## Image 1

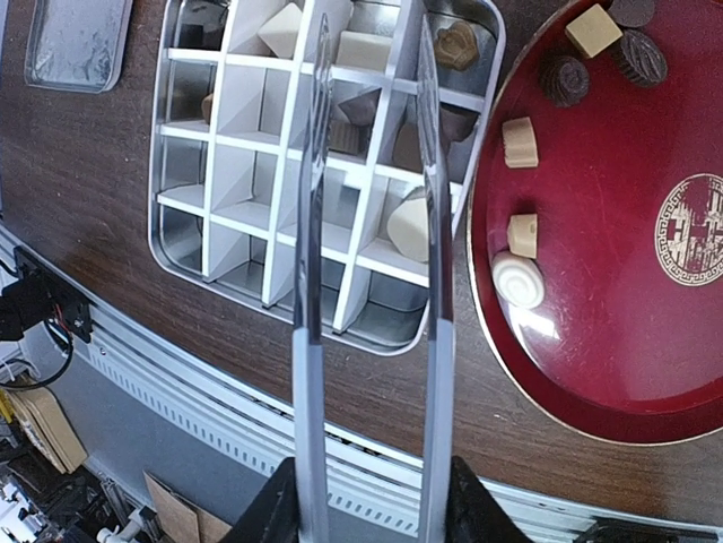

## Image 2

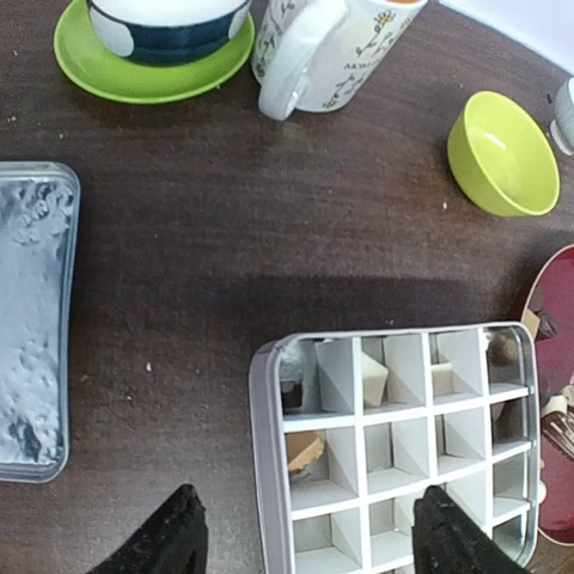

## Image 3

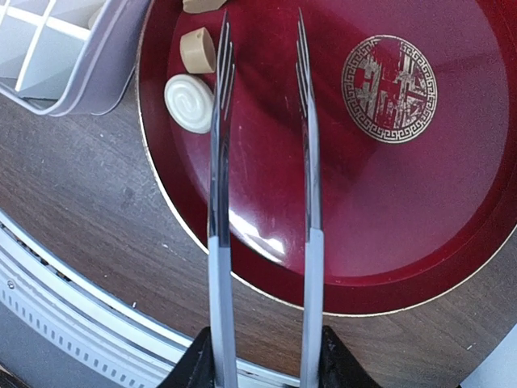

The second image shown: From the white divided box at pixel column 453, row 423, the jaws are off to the left as seen in the photo.
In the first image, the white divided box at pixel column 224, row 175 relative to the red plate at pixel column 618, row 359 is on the left.
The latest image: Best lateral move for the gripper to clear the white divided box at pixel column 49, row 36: right.
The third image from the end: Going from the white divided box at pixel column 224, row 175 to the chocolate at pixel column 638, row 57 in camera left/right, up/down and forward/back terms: 22.0 cm to the right, 5.4 cm up and 6.7 cm back.
